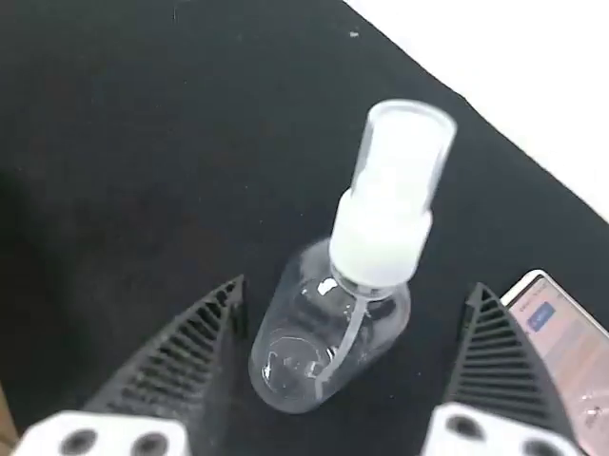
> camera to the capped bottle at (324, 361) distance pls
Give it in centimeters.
~14.3 centimeters
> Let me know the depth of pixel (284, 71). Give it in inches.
~12.2 inches
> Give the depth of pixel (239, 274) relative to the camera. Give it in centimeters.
~21.3 centimeters
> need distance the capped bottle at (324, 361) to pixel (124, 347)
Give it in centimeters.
~9.3 centimeters
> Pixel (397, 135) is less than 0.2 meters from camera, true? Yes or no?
yes
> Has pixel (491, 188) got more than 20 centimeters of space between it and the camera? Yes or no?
yes
